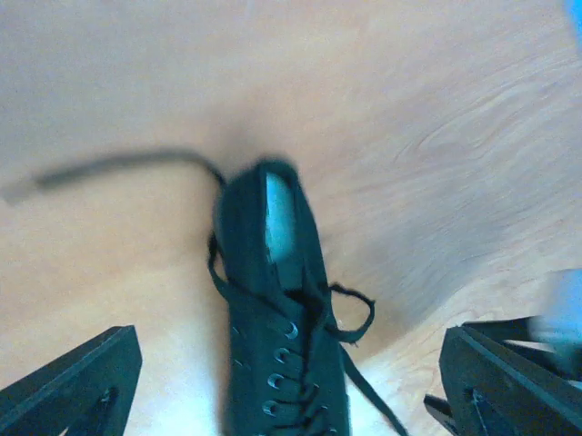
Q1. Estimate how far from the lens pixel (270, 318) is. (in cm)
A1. approximately 21.4 centimetres

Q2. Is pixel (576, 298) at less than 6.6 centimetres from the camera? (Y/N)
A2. N

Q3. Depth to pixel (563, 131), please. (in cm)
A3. approximately 41.1 centimetres

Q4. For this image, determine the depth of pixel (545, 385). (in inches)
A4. approximately 2.4 inches

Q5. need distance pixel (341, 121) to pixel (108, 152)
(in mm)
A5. approximately 187 millimetres

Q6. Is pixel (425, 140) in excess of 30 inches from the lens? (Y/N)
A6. N

